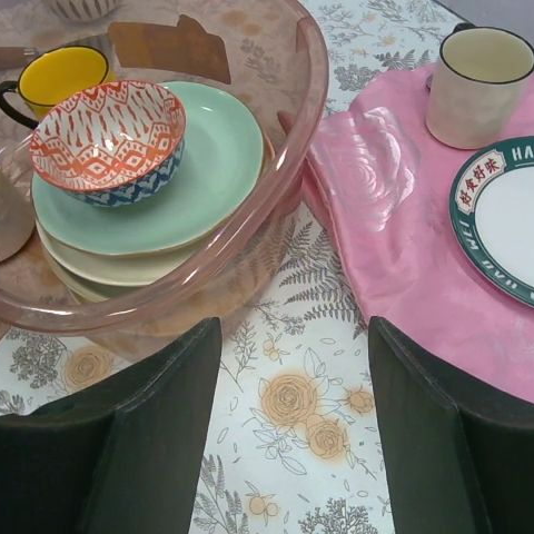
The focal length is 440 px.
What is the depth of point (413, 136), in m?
0.458
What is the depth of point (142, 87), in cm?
35.4
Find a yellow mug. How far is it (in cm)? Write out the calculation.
Position in the image: (70, 69)
Opposite edges: (4, 112), (101, 53)
Span in the image = sqrt((101 - 4)^2 + (112 - 53)^2) = 114 px
Real span ≈ 11.7 cm
Distance from the camera = focal length * real span / span in the image = 440 * 11.7 / 114 = 45.2 cm
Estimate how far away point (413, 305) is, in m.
0.355
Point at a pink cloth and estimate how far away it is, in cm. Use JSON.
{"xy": [377, 189], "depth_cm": 42.9}
